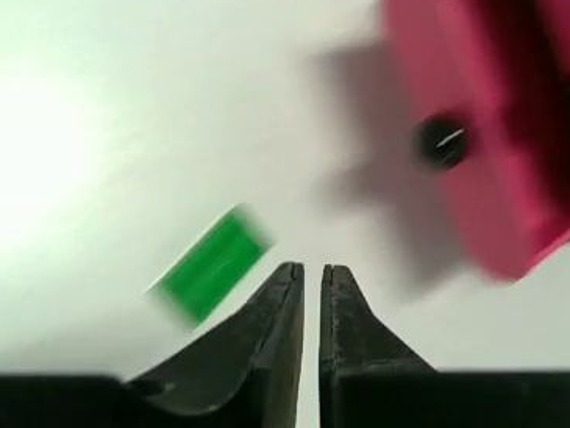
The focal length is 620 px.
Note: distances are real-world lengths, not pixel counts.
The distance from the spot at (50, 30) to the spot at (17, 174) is 74 mm.
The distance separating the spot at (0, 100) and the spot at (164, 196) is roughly 90 mm.
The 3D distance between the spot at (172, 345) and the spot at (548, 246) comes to 213 mm.
